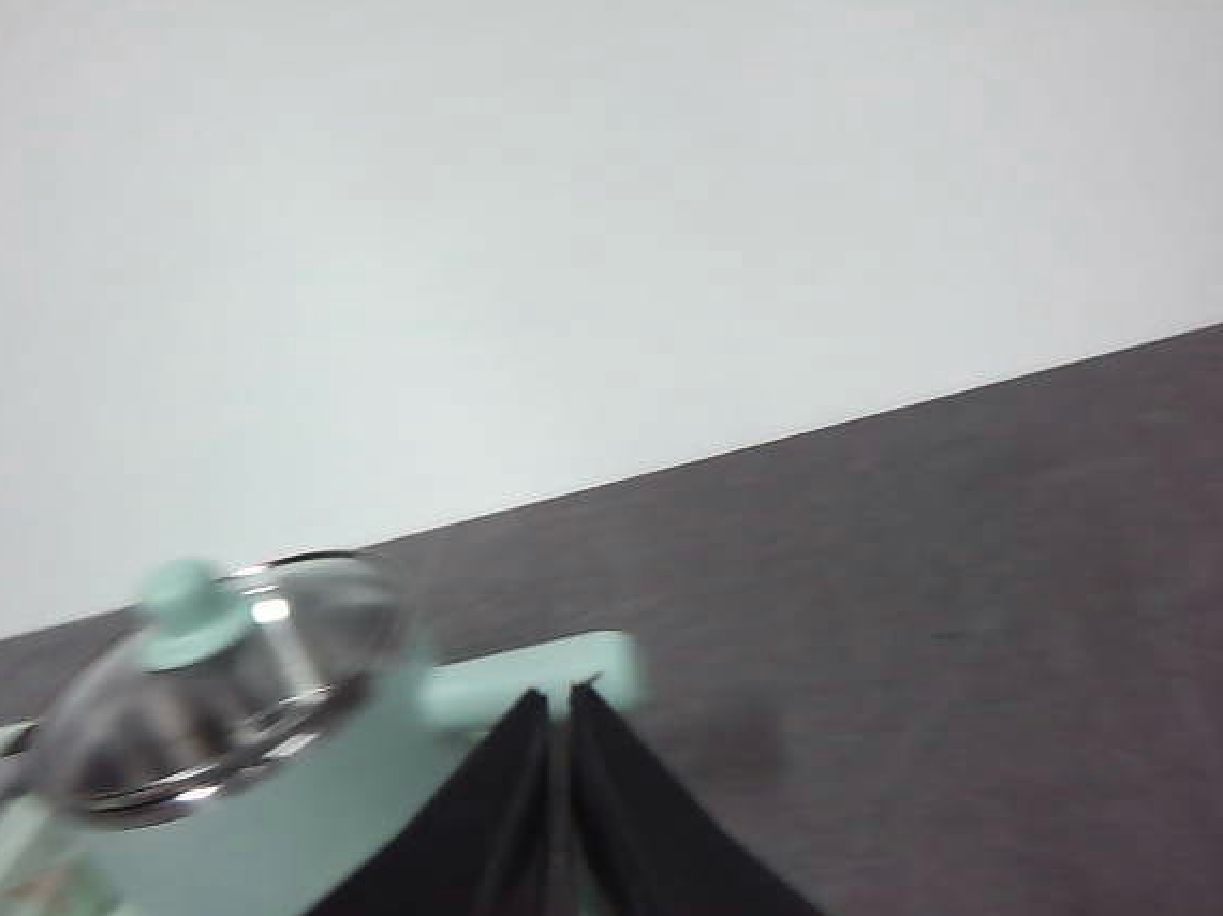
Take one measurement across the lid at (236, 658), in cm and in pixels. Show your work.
Real size ≈ 15.3 cm
Edge pixels: (81, 813), (341, 554)
Apparent size = √((341 − 81)² + (813 − 554)²) = 367 px
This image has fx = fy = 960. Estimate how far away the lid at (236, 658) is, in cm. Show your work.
Depth = focal length × real size / apparent size = 960 × 15.3 / 367 = 40.0 cm
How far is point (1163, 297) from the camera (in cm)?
68.9
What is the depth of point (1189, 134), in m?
0.65
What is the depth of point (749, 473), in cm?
72.6
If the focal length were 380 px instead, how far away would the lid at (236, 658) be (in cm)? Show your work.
Depth = focal length × real size / apparent size = 380 × 15.3 / 367 = 15.8 cm
